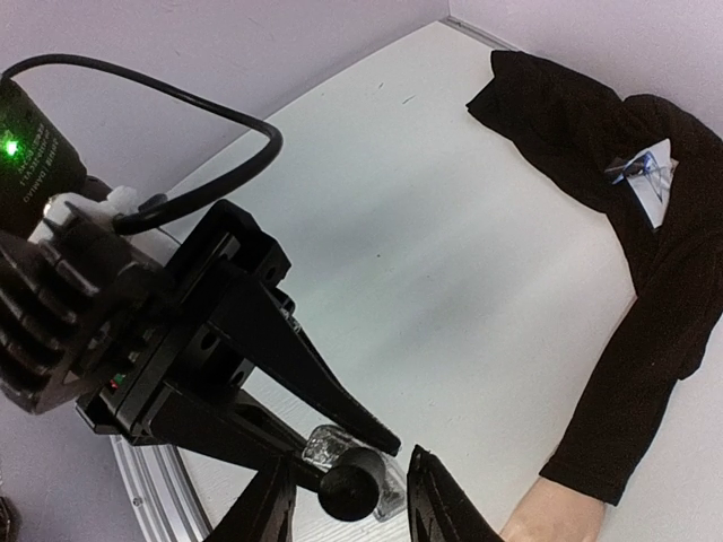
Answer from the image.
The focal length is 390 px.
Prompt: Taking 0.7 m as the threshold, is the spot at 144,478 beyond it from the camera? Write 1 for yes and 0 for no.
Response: 0

